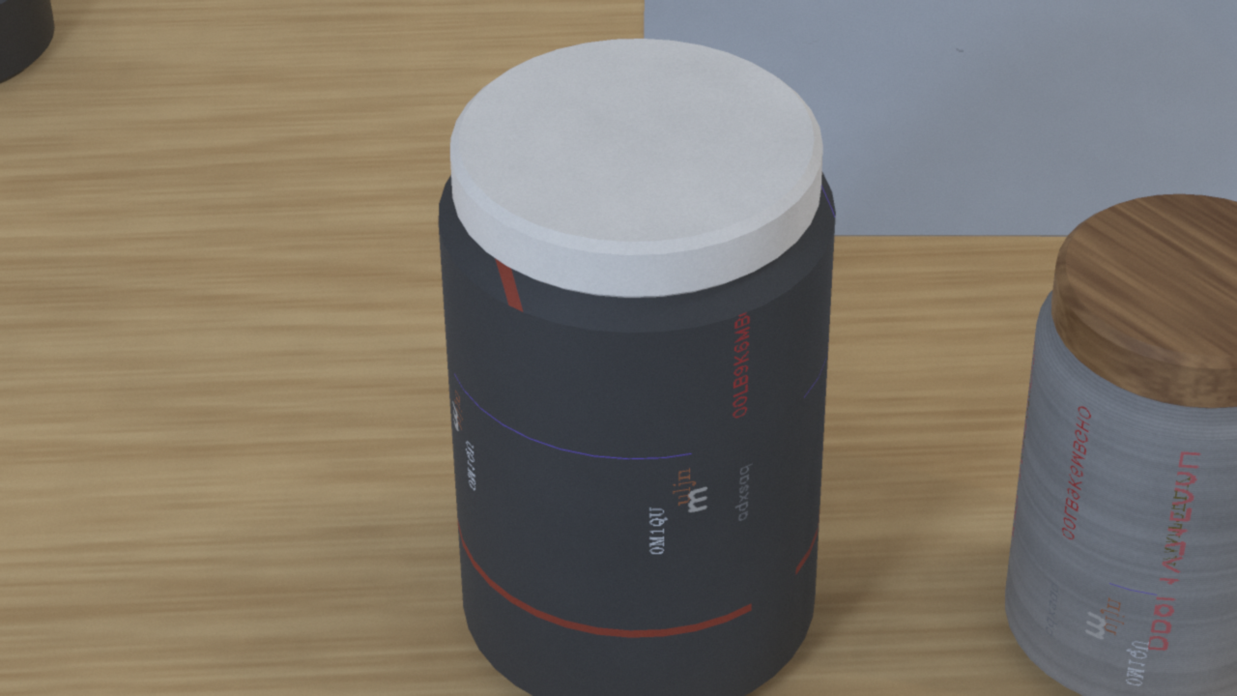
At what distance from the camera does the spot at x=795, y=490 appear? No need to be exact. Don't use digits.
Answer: sixty-two centimetres
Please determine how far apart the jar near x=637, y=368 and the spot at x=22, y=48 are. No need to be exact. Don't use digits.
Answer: thirty-seven centimetres
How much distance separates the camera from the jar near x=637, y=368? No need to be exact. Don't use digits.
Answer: fifty-seven centimetres
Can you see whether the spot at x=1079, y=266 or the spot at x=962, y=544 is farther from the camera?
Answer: the spot at x=962, y=544
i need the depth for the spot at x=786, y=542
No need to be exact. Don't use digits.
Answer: sixty-two centimetres
